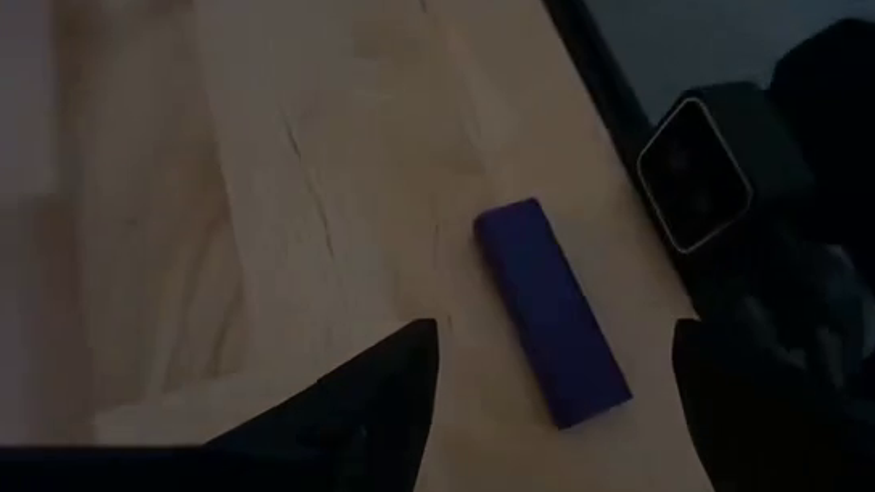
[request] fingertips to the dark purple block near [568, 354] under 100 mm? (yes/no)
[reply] yes
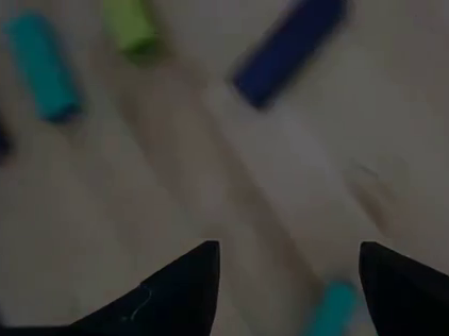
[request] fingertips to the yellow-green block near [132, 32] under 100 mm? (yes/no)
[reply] no
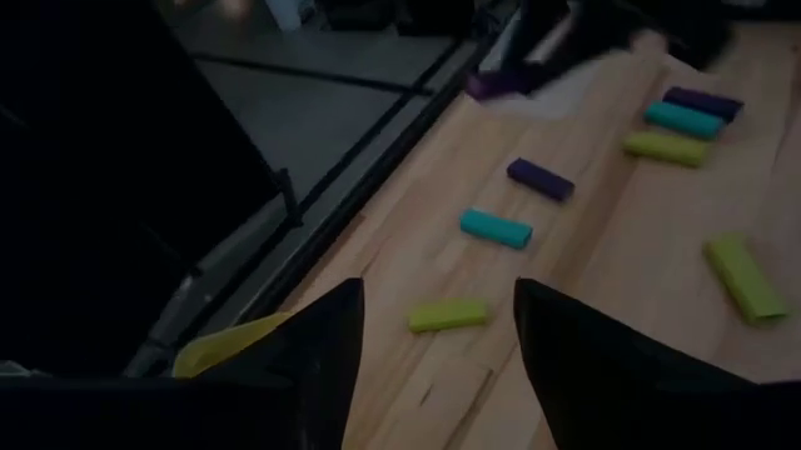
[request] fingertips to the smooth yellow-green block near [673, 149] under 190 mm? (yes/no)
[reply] no
